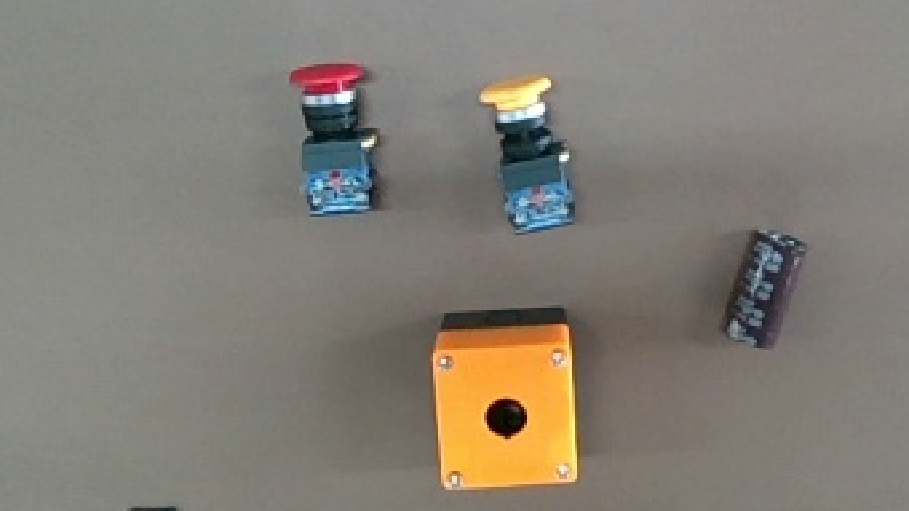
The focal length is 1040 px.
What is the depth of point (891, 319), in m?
0.602
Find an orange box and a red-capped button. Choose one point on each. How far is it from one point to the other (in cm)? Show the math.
Orange box: at (501, 362), depth ~ 53.5 cm
Red-capped button: at (324, 78), depth ~ 54.0 cm
Offset in the image plane ~ 17.3 cm
Depth offset = 54.0 - 53.5 = 0.5 cm
Straight-line distance = sqrt(offset in the image plane**2 + depth offset**2) = sqrt(17.3**2 + 0.5**2) = 17.3 cm
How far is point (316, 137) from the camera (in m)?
0.554
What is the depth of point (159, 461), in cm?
60.5
